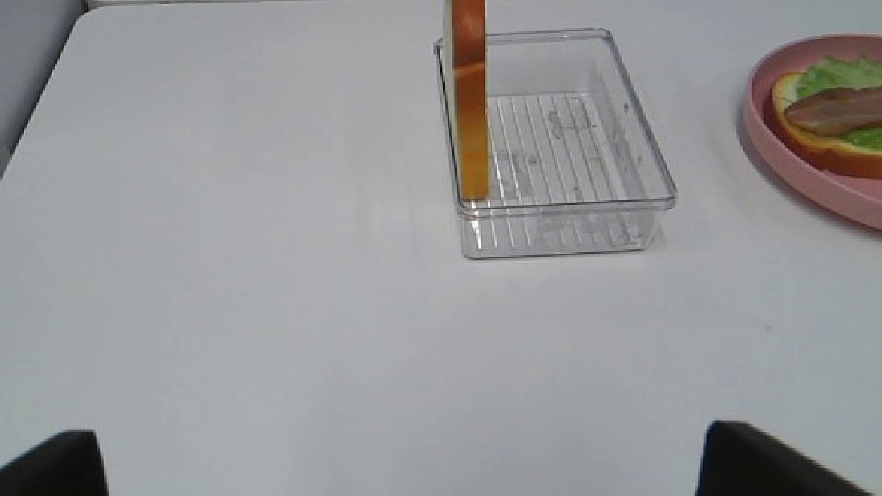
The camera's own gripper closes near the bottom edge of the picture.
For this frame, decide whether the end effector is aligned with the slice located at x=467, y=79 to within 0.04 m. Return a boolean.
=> false
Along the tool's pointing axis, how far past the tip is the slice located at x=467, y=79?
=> Approximately 36 cm.
